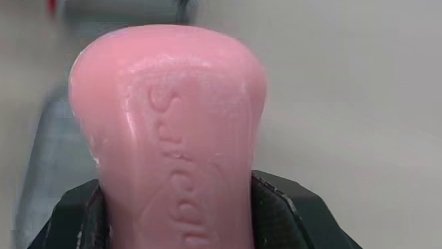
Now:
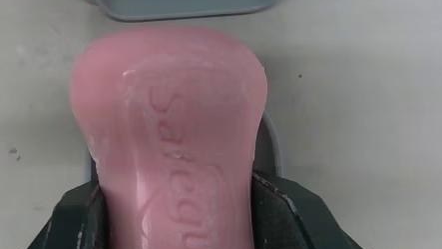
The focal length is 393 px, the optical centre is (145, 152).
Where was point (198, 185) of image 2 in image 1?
moved
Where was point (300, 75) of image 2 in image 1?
hidden
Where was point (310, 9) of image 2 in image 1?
hidden
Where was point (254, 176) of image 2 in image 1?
on the gripper
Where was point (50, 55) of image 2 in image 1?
[27, 51]
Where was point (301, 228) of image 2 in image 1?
on the gripper
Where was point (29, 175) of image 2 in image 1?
out of view
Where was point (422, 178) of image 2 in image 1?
hidden
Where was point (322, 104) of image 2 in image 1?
hidden
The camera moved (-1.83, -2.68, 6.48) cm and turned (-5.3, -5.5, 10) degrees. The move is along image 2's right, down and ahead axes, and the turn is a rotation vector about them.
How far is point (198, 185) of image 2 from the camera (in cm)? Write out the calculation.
Same point in image 1: it moved, so can't triangulate
Depth by eye ≈ 7.9 cm
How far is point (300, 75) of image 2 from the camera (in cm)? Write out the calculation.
Same point in image 1: hidden, so can't triangulate
Depth by eye ≈ 12.8 cm
